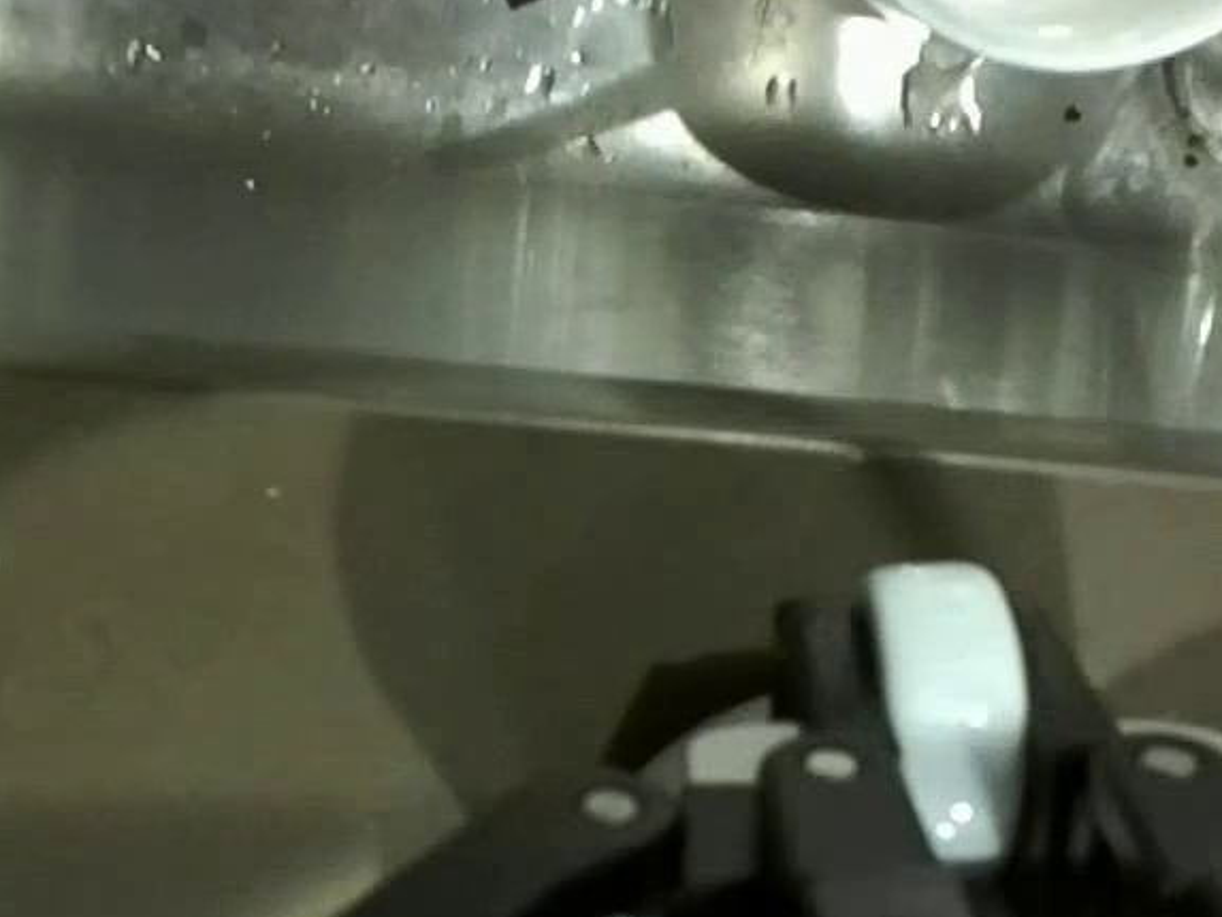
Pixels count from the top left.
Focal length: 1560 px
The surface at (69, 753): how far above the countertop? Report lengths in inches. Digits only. 0.0
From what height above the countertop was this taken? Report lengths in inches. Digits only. 7.5
